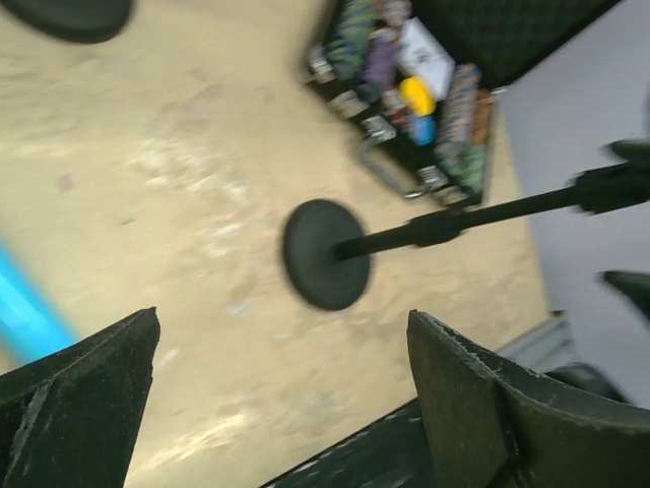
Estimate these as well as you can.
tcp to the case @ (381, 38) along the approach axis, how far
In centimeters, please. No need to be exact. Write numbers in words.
Forty-two centimetres.
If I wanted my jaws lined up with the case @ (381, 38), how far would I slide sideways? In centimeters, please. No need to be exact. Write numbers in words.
Right: nine centimetres.
